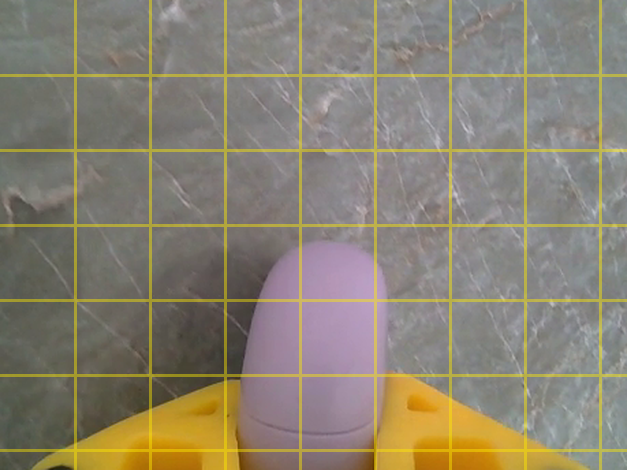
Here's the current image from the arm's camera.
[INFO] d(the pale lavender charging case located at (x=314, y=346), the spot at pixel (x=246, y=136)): 2.3 in
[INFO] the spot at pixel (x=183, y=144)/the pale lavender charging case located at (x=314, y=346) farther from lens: the spot at pixel (x=183, y=144)
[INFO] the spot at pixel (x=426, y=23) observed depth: 5.5 in
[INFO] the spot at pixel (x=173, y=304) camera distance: 4.0 in
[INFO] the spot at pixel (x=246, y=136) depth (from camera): 4.4 in
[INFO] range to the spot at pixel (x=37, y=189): 3.6 in
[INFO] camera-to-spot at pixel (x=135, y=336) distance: 3.9 in
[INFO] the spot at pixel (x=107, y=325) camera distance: 3.8 in
